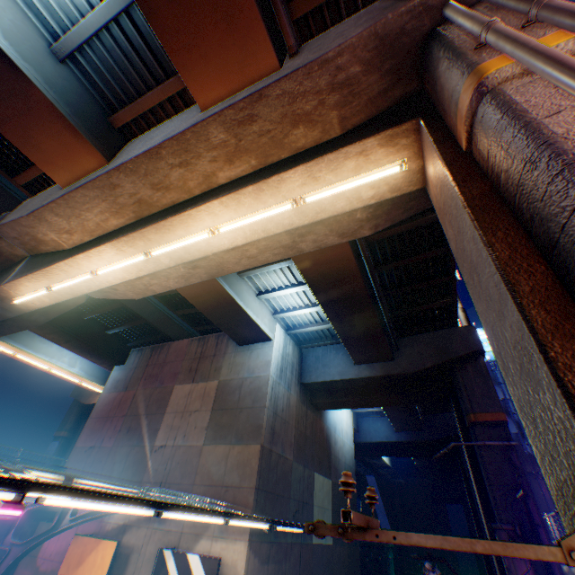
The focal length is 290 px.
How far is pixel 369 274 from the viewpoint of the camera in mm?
11328

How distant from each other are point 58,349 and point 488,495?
86.7 ft

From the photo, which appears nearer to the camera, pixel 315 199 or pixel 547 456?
pixel 547 456

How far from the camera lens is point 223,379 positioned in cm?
1484

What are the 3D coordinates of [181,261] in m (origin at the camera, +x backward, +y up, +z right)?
(-8.84, 0.79, -3.24)

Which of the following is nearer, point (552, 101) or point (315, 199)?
point (552, 101)

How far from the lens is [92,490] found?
455cm

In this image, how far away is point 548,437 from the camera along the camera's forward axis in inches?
98.1

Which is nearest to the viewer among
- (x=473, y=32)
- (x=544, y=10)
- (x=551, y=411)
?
(x=551, y=411)

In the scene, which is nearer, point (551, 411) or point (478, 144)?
point (551, 411)

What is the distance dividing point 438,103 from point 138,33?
7.29 m

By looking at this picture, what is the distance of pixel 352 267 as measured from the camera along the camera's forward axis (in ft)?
34.2

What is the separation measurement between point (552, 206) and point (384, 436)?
27.7 m

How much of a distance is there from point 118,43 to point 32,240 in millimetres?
7169

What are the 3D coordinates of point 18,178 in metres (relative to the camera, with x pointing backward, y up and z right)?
(-10.50, 3.99, -9.83)

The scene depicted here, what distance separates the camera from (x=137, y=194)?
25.7 ft

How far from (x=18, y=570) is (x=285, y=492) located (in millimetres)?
12653

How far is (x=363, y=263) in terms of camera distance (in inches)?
476

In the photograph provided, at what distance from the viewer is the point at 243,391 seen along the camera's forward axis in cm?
1385

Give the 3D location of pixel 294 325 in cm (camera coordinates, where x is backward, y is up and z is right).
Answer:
(-1672, -222, 39)

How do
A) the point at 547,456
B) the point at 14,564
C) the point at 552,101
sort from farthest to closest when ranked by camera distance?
the point at 14,564 > the point at 552,101 > the point at 547,456

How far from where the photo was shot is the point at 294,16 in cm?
640

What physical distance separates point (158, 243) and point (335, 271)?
6043 mm
